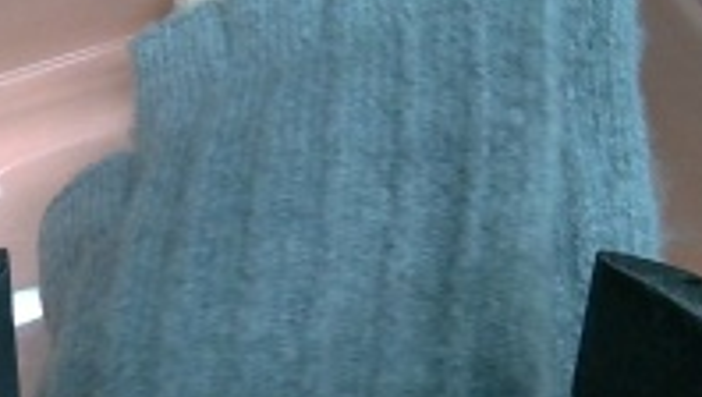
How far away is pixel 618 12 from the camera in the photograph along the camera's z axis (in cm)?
15.3

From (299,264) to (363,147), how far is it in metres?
0.026

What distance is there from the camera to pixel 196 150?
153 millimetres

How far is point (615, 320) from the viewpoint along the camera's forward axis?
0.307 ft

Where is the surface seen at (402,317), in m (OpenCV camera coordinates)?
(0.008, 0.020, 0.128)

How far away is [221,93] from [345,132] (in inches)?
1.29

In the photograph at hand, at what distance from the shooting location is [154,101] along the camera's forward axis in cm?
17.0

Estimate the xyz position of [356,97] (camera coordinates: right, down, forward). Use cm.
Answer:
(0.0, -1.9, 15.0)

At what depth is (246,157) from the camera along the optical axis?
14.7 cm

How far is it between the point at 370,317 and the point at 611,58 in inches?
2.59

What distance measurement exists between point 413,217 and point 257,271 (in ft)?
0.094

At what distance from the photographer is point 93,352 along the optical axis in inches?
4.70

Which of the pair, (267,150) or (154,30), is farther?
(154,30)

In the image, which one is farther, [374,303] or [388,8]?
[388,8]

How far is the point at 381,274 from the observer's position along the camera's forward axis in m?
0.132

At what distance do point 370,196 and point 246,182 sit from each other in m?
0.023

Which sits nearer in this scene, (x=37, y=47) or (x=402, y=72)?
(x=402, y=72)

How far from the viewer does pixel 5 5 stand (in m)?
0.183

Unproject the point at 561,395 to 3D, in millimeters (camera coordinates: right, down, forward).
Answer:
(27, 26, 104)

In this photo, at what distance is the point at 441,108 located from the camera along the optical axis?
14.7 centimetres

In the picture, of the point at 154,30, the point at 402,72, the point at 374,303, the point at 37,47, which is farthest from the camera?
the point at 37,47

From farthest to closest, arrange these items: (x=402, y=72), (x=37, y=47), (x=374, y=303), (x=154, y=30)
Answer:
(x=37, y=47)
(x=154, y=30)
(x=402, y=72)
(x=374, y=303)

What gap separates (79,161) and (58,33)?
0.113 feet
